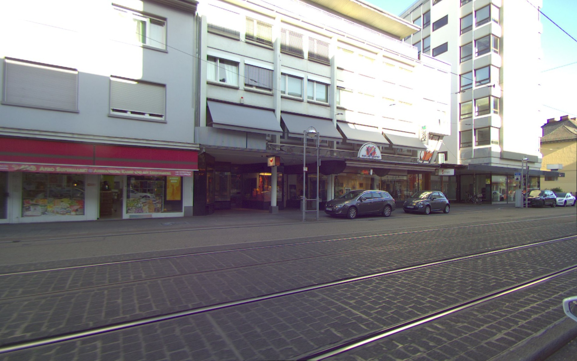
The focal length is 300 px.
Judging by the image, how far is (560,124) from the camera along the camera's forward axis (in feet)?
185

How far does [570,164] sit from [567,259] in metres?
53.5

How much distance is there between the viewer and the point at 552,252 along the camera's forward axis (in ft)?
22.4

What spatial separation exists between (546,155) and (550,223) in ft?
149

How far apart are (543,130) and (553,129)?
45.5 feet

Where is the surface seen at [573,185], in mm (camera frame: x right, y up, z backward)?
(42482, -392, -44479)

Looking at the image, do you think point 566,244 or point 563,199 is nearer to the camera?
point 566,244

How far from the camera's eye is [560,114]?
5788 cm

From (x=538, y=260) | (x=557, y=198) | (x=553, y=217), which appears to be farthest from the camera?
(x=557, y=198)

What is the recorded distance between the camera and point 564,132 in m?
45.8

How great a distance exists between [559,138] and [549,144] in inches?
65.4

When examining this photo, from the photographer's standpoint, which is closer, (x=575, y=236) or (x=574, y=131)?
(x=575, y=236)

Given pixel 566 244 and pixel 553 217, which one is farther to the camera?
pixel 553 217

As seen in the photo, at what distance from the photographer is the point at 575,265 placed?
18.4 feet

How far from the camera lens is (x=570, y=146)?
44813mm

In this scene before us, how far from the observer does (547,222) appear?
1286 centimetres

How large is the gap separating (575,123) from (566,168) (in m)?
20.6

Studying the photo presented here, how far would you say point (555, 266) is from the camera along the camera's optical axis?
556 cm

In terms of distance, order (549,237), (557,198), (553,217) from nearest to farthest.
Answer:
1. (549,237)
2. (553,217)
3. (557,198)

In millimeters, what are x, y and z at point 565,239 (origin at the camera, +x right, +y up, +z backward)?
(7855, -1566, -8448)

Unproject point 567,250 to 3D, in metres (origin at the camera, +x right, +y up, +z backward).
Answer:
(6.49, -1.53, -6.95)

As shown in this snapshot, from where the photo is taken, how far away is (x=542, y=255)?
6.46m

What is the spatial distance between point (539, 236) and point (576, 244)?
136 centimetres
